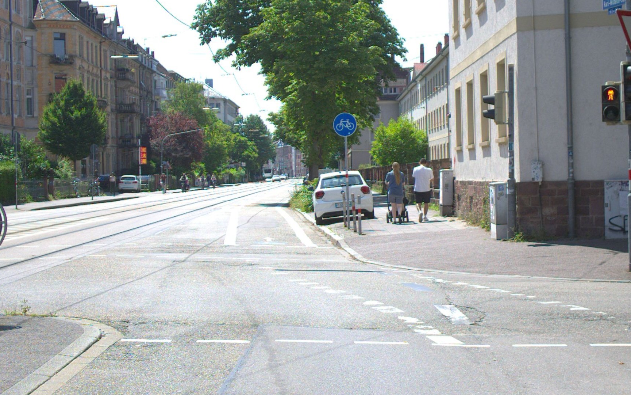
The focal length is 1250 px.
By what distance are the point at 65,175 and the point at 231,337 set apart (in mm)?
65907

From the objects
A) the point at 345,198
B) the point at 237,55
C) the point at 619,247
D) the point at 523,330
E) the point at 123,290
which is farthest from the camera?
the point at 237,55

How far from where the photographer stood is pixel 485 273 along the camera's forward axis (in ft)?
64.3

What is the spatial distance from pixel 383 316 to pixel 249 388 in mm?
4377

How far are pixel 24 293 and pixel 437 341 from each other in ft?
20.5

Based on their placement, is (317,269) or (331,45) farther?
(331,45)

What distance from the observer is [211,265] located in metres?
20.4

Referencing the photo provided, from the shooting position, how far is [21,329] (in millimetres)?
11637

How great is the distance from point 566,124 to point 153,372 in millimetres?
14737

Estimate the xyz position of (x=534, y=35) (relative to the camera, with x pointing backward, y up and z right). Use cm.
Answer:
(-2315, 298, 405)

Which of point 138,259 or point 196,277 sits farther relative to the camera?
point 138,259

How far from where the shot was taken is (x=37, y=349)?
10.5 m

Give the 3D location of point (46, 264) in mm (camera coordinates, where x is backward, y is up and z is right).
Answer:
(-20734, -1097, -4453)

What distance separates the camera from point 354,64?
166 ft

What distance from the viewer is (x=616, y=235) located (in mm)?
22439

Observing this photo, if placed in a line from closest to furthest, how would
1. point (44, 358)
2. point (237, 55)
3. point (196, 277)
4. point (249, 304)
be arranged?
point (44, 358) → point (249, 304) → point (196, 277) → point (237, 55)

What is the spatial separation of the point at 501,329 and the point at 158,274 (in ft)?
24.8

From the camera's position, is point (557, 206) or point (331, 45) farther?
point (331, 45)

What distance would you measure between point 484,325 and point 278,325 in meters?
2.14

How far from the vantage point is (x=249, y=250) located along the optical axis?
80.0 feet

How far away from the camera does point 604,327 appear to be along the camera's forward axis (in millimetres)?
12430

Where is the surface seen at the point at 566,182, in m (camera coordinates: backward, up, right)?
(-22.99, 0.28, 4.62)

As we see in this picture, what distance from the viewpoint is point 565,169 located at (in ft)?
75.6
